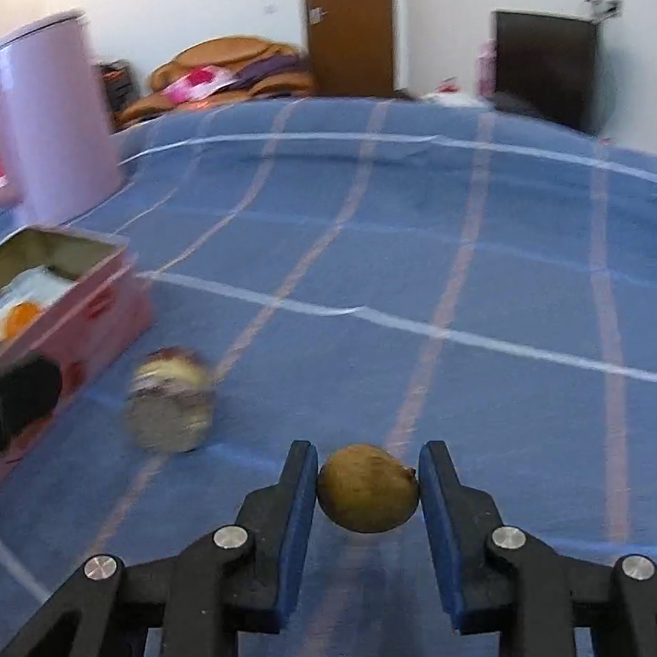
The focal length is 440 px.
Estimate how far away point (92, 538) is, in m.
0.132
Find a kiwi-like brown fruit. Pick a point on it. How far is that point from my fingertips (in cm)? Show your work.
Where the fingertips would meet: at (367, 460), depth ~ 12.9 cm
Kiwi-like brown fruit: at (365, 488), depth ~ 10.7 cm
Ahead = object depth - fingertip depth = 10.7 - 12.9 = -2.2 cm
Right of the fingertips ~ -0.1 cm
Down from the fingertips ~ 0.1 cm
Straight-line distance = sqrt(ahead**2 + right**2 + down**2) = sqrt((-2.2)**2 + (-0.1)**2 + 0.1**2) = 2.2 cm
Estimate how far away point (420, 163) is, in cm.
30.6
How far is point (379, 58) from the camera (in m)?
3.634
